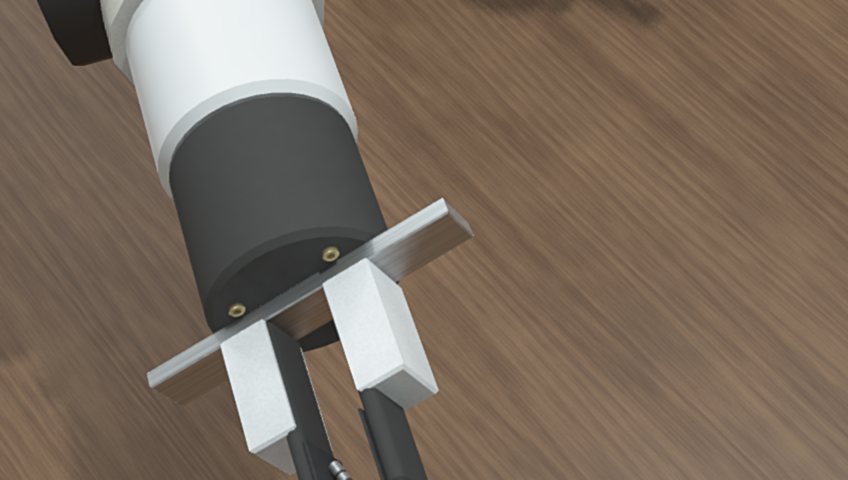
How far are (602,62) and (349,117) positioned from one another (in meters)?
0.307

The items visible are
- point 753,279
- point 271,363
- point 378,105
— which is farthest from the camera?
point 378,105

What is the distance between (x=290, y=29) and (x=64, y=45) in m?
0.105

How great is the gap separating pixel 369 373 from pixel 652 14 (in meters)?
0.414

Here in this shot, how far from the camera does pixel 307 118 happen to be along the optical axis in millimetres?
497

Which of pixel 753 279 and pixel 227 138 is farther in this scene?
pixel 753 279

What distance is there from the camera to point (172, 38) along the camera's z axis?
1.698 ft

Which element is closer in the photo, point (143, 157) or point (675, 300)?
point (675, 300)

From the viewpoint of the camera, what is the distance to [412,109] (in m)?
0.804

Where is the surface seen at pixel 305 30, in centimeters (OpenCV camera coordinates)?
(-3.9, -6.9, 52.6)

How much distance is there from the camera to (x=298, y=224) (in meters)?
0.466

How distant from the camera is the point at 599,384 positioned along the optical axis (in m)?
0.712

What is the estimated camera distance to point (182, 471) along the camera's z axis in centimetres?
71.9

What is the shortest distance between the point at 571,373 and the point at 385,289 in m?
0.262

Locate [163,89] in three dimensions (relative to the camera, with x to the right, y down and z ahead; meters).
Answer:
(-0.083, -0.048, 0.512)

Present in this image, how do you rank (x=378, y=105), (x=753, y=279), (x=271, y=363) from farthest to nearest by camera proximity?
(x=378, y=105) → (x=753, y=279) → (x=271, y=363)

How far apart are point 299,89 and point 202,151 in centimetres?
3.7

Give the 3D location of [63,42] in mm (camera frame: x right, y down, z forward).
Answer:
(-130, -71, 577)

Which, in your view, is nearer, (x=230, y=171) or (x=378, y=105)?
(x=230, y=171)

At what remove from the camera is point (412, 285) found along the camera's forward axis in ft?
2.466

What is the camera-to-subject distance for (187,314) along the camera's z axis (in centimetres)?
76.1

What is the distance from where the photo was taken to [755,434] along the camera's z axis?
689 millimetres

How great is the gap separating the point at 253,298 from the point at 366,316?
40 mm
